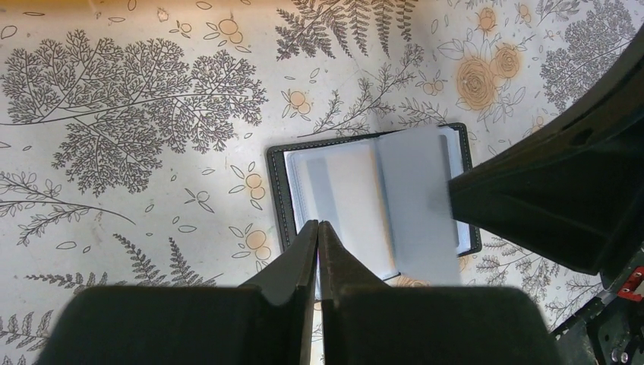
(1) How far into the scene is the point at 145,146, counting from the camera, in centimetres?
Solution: 18.6 cm
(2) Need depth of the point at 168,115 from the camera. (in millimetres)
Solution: 190 mm
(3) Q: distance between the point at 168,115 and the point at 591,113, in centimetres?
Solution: 20.9 cm
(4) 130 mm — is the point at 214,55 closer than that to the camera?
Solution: no
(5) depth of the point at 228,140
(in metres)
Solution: 0.201 m
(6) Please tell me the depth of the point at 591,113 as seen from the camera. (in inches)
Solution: 5.2 in
